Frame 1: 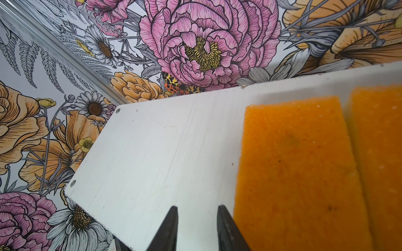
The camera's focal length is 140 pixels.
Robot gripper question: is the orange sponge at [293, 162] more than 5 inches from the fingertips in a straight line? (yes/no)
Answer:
No.
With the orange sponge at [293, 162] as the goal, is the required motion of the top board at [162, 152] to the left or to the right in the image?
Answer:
Right.
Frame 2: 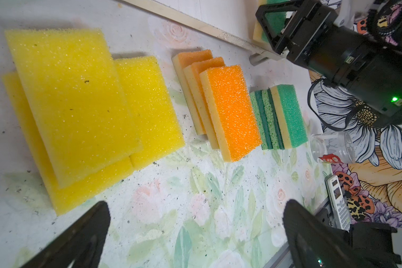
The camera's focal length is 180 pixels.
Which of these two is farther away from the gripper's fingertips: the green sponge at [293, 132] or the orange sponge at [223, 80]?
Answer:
The green sponge.
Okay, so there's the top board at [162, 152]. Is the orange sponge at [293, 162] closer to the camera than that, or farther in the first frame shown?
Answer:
Closer.
